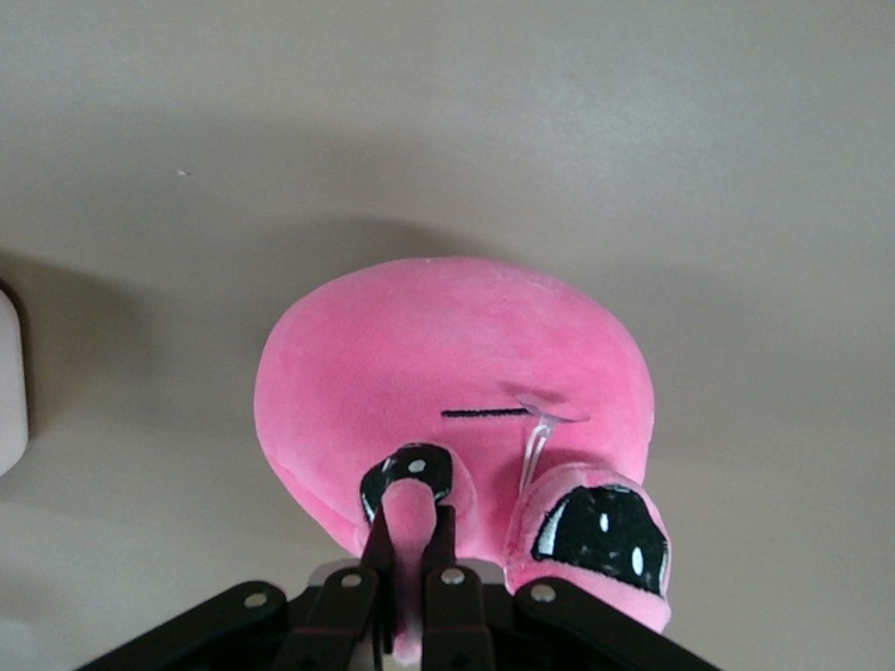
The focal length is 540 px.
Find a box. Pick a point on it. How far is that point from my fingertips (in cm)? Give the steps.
Where the fingertips would meet: pixel (415, 534), depth: about 16.4 cm
Box: pixel (7, 379), depth: about 44.6 cm
Ahead = object depth - fingertip depth = 44.6 - 16.4 = 28.2 cm
Right of the fingertips: about -35.8 cm
Down from the fingertips: about -2.5 cm
Total distance = sqrt(ahead^2 + right^2 + down^2) = sqrt(28.2^2 + (-35.8)^2 + (-2.5)^2) = 45.6 cm
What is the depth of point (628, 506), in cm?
17.2
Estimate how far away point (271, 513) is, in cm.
51.7
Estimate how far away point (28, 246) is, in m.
0.436
